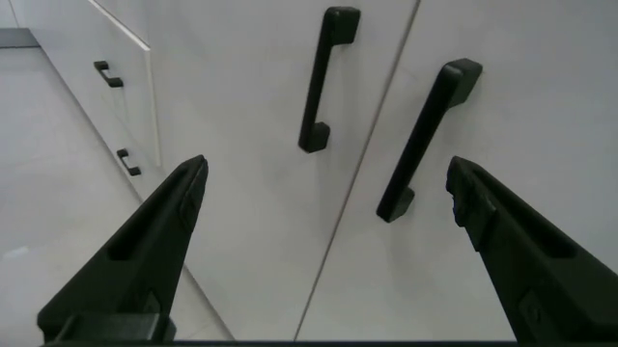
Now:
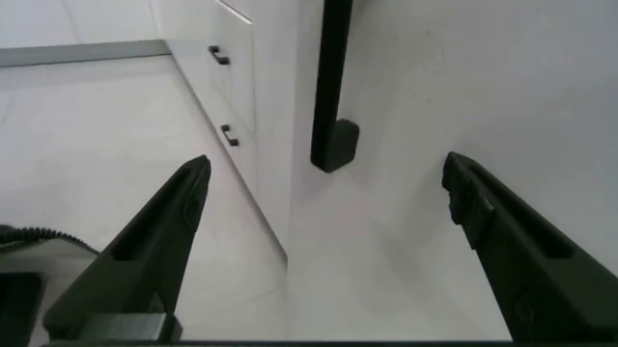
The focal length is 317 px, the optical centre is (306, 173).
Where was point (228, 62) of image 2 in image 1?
[120, 83]
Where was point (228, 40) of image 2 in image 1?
[119, 58]
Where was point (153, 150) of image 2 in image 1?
[25, 177]
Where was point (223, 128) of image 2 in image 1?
[120, 154]
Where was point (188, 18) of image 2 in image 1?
[62, 17]
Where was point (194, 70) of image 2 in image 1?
[76, 78]
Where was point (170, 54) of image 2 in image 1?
[39, 47]
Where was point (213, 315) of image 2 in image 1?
out of view
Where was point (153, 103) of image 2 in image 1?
[20, 113]
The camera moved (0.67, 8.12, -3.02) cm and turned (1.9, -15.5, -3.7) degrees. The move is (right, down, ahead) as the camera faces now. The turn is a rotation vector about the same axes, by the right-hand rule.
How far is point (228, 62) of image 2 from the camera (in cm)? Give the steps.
Match in image 1: (120, 83)
Lens distortion: small
Without the rotation = (120, 83) rotated by (-1.9, 15.5, 3.7) degrees = (228, 95)
Shift in y = 95 - 62 = 33 px
Pixels from centre = 95 - 173 = -78 px
Depth = (focal length * move down - pixels from centre * move ahead) / shift = (317 * 8.12 - (-78) * (-3.02)) / 33 = (2574.04 - 235.56) / 33 = 2338.48 / 33 = 70.9 cm
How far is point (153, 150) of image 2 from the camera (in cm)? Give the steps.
Match in image 1: (25, 177)
Lens distortion: small
Without the rotation = (25, 177) rotated by (-1.9, 15.5, 3.7) degrees = (151, 173)
Shift in y = 173 - 150 = 23 px
Pixels from centre = 173 - 173 = 0 px
Depth = (focal length * move down - pixels from centre * move ahead) / shift = (317 * 8.12 - 0 * (-3.02)) / 23 = (2574.04 - 0) / 23 = 2574.04 / 23 = 111.9 cm
